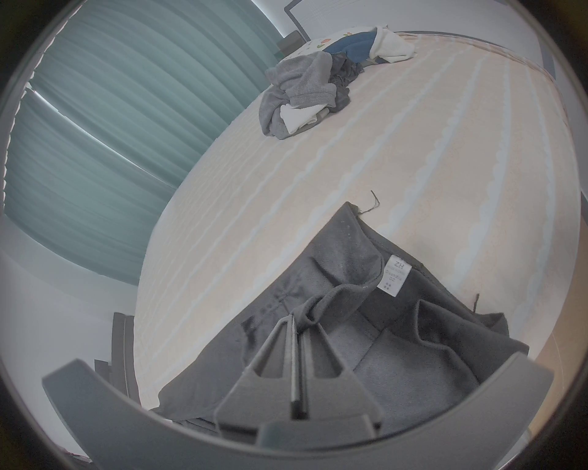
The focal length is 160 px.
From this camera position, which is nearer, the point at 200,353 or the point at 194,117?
the point at 200,353

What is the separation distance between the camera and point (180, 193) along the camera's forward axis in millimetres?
870

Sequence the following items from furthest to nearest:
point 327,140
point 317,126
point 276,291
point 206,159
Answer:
point 206,159 → point 317,126 → point 327,140 → point 276,291

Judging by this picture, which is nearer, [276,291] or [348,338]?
[348,338]

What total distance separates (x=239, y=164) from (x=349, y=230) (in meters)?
0.394

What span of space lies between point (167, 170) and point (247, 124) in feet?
3.609

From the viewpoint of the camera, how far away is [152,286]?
1.687 feet

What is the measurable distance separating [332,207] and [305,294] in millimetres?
105

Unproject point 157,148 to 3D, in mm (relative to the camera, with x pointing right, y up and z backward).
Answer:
(-1163, 740, -990)

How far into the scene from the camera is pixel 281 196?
248 mm

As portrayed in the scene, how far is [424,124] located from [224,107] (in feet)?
4.953

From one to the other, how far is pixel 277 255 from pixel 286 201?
0.281ft

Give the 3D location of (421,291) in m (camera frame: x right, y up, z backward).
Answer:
(0.101, -0.044, -0.100)

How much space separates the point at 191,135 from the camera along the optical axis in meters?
1.077

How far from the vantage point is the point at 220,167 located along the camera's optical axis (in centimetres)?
51.9

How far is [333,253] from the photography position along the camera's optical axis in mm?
151

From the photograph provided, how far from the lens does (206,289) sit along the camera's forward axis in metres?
0.267

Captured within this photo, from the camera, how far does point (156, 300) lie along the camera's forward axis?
16.86 inches

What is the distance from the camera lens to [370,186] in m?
0.170

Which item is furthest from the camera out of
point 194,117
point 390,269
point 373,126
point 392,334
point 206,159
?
point 194,117

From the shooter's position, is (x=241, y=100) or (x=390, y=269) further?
(x=241, y=100)

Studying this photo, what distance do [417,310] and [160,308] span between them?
0.611 m

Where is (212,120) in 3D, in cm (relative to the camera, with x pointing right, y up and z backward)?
(-69.7, 98.4, -107.8)
